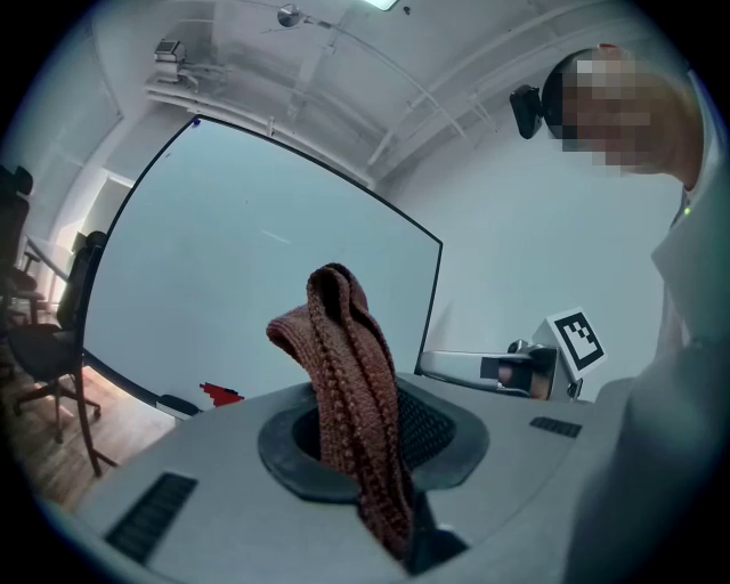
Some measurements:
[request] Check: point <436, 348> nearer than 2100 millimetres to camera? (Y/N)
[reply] Y
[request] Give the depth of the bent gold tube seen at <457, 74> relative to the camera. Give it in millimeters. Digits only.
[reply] not in frame
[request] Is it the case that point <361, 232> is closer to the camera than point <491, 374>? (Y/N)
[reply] N
